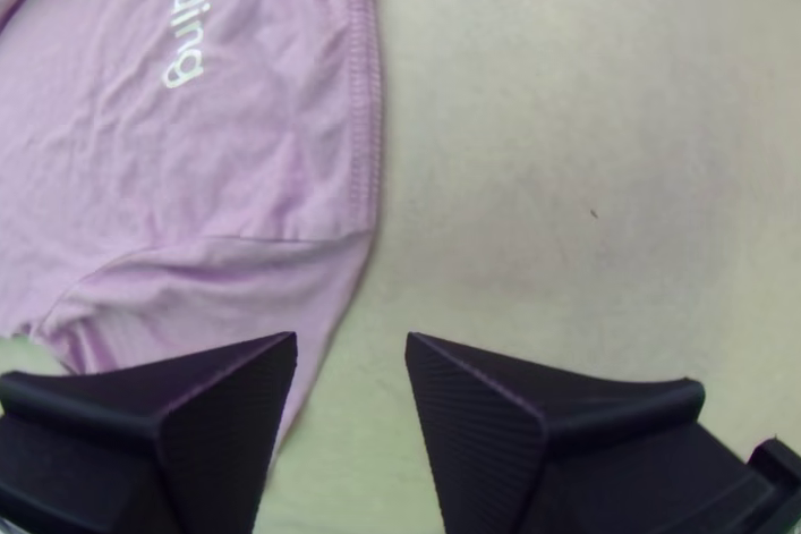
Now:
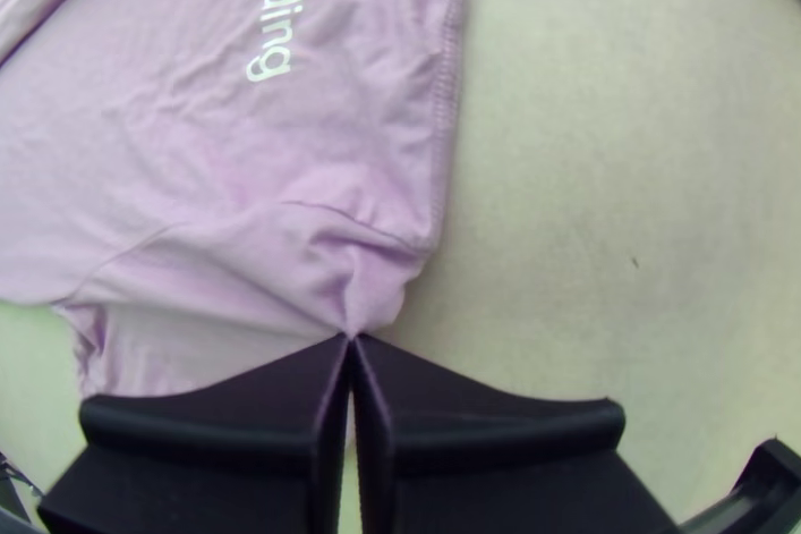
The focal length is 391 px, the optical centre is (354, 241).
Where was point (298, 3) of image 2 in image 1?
[205, 2]
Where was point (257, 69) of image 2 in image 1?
[174, 75]
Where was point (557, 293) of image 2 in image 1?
[511, 254]
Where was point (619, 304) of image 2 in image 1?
[580, 258]
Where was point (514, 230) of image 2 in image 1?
[456, 196]
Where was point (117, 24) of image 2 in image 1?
[47, 52]
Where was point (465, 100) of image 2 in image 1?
[385, 69]
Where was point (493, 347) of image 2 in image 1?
[452, 317]
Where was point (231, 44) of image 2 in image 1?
[148, 54]
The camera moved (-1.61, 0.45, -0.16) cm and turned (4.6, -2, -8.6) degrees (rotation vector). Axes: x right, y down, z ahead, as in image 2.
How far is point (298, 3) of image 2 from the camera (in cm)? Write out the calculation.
In image 1: (205, 2)
Lens distortion: too large to triangulate
Depth ≈ 13.5 cm
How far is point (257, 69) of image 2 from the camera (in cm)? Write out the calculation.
In image 1: (174, 75)
Lens distortion: too large to triangulate
Depth ≈ 14.2 cm
